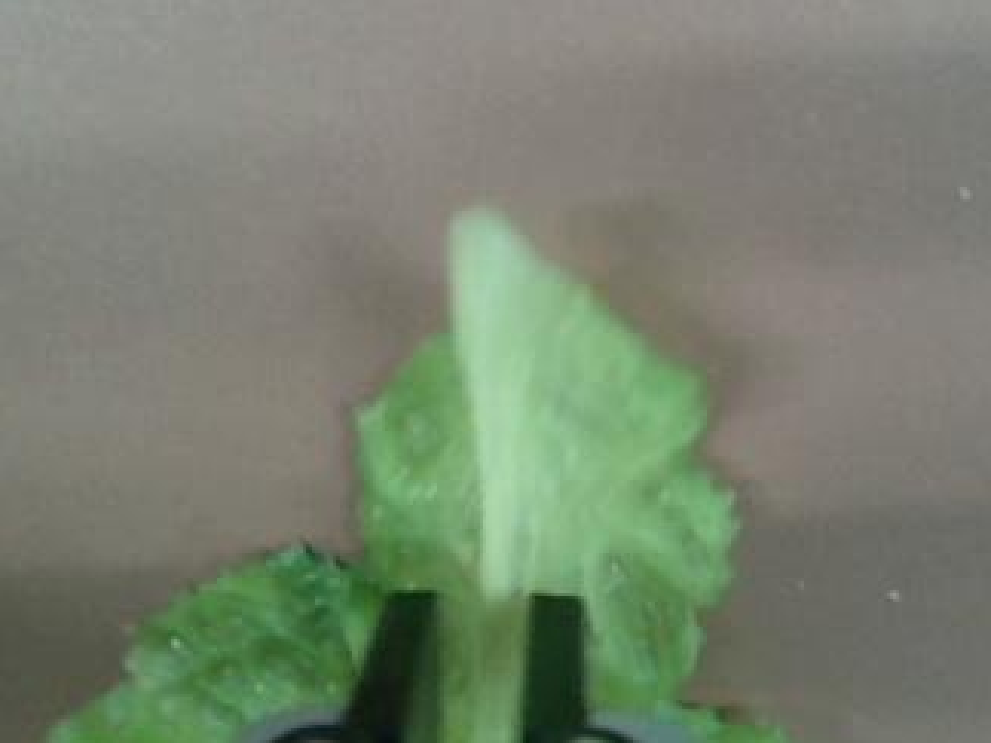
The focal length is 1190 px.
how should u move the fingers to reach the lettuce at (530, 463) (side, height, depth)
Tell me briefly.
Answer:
Travel 0.6 centimetres right, 2.8 centimetres up and 0.5 centimetres forward.
